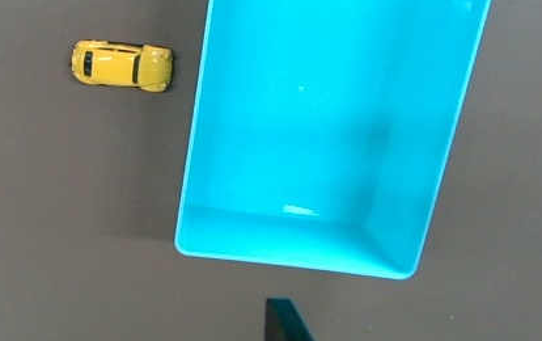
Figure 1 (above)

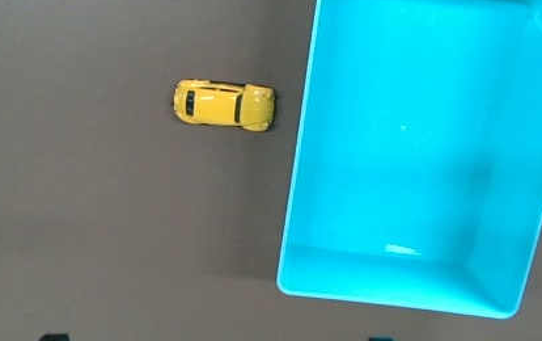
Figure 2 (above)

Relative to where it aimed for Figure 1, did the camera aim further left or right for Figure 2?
left
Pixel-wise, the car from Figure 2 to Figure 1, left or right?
left
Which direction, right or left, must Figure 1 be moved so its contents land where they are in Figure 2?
right
